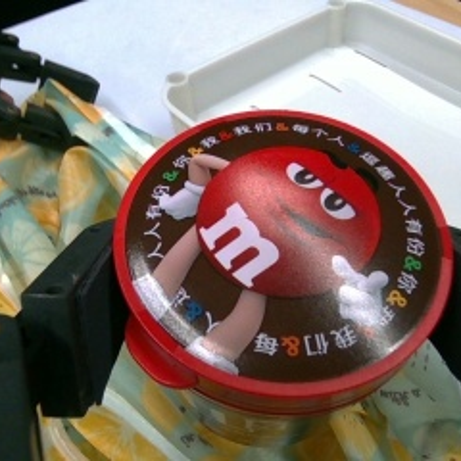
need width of the round red candy tin
(Unit: centimetres) 6.5 cm
